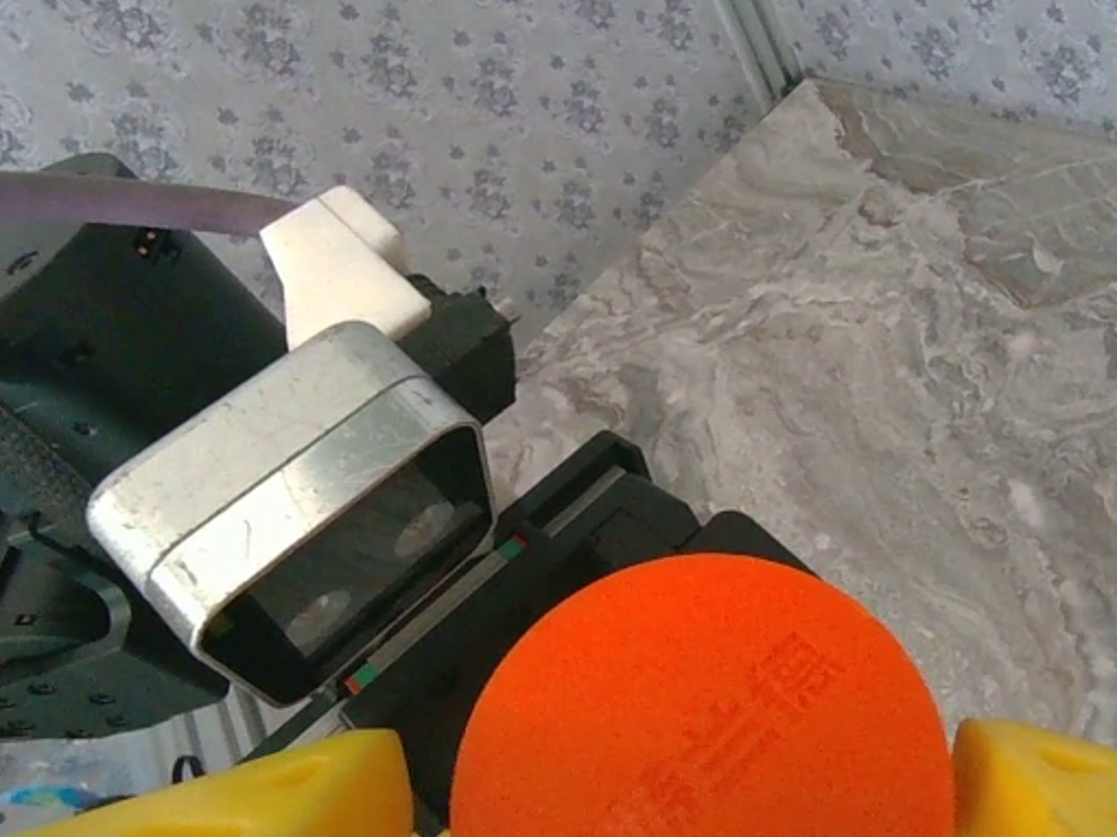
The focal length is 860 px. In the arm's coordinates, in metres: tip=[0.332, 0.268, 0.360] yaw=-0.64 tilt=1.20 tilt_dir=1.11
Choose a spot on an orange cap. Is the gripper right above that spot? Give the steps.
Orange cap: pixel (702, 774)
Going straight down, the gripper lands at: (679, 765)
Gap right in the picture ≈ 0.007 m
Gap up in the picture ≈ -0.006 m
Picture right, in the arm's axes = (cos(yaw), sin(yaw)) = (cos(-0.64), sin(-0.64)) = (0.802, -0.597)
Picture up, in the arm's axes = (-sin(yaw), cos(yaw)) = (0.597, 0.802)
Move = gap right · picture right + gap up · picture up = 0.007 · (0.802, -0.597) + (-0.006) · (0.597, 0.802) = (0.002, -0.009) m
New position = tip + move = (0.332, 0.268) + (0.002, -0.009) = (0.334, 0.259) m
Length of the move = √(0.002² + (-0.009)²) = 0.009 m
Lined up (within 0.02 m)? 0.009 < 0.02, so yes
